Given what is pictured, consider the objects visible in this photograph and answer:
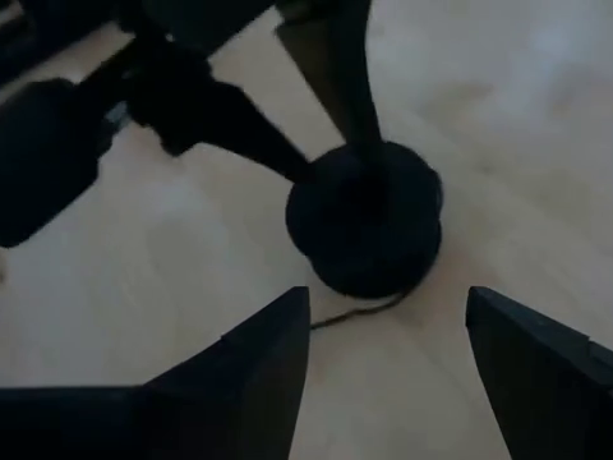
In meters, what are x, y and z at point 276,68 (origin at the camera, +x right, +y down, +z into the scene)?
(-0.021, -0.118, 0.306)

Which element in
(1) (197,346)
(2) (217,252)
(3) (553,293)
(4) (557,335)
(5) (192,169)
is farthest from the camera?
(5) (192,169)

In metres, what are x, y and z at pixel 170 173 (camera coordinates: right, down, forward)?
(-0.088, -0.037, 0.282)

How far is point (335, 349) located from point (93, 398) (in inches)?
6.14

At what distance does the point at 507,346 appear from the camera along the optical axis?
0.258ft

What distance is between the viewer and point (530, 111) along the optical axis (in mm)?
213

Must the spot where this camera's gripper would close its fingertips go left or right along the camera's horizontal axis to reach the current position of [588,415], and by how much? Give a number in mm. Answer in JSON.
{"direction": "right", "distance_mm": 18}

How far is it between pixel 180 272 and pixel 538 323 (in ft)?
0.643

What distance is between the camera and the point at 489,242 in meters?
0.185

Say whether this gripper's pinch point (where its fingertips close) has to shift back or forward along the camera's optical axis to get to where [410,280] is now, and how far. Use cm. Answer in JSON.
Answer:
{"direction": "forward", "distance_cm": 7.7}

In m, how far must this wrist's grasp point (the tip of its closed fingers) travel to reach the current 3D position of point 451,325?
0.079

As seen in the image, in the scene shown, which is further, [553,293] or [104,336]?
[104,336]

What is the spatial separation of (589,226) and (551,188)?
0.026m

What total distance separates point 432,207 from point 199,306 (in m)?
0.128

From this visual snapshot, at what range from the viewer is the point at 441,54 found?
25.9 centimetres

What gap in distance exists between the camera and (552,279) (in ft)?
0.547

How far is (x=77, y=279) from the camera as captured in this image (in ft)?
0.852

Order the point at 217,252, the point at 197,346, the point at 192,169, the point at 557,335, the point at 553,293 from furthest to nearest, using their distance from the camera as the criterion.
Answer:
1. the point at 192,169
2. the point at 217,252
3. the point at 197,346
4. the point at 553,293
5. the point at 557,335

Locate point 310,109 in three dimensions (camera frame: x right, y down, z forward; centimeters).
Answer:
(0.4, -7.9, 27.1)

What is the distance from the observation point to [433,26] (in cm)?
27.5

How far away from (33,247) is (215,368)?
0.905 feet

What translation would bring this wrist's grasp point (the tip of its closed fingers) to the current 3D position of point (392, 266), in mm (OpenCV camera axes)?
(15, -3, 68)

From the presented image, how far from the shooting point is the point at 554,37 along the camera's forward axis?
0.769 ft

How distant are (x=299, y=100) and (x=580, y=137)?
0.558 feet

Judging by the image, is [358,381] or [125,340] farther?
[125,340]

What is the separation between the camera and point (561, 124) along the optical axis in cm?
20.3
